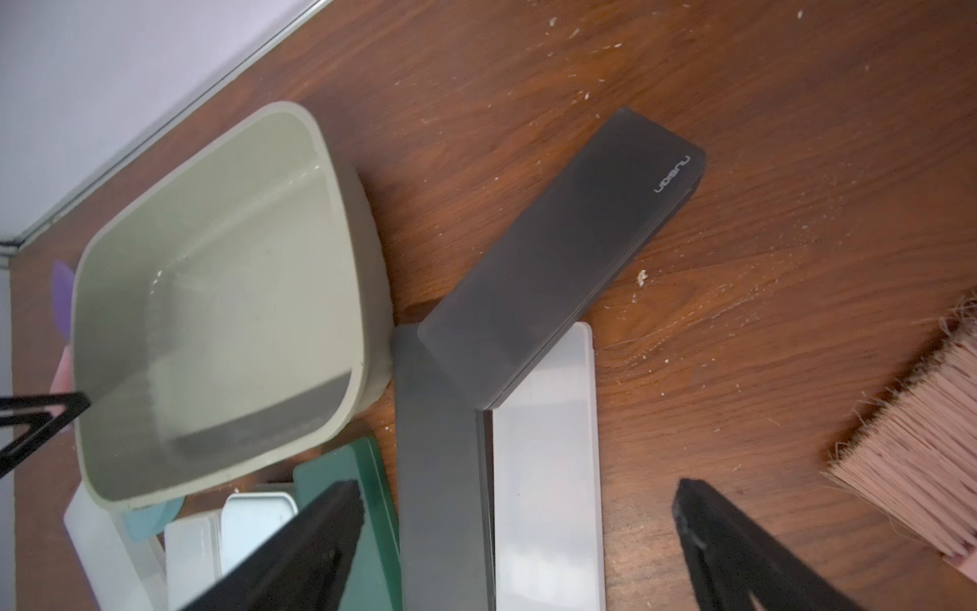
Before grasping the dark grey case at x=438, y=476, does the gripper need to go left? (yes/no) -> yes
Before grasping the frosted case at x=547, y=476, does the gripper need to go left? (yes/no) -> no
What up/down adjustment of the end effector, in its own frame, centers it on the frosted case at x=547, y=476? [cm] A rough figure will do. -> down 10cm
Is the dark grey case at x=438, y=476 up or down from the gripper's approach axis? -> down
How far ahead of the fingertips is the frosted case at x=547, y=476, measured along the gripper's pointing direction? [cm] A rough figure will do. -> about 9cm
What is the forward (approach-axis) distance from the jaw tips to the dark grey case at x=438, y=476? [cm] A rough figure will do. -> about 10cm
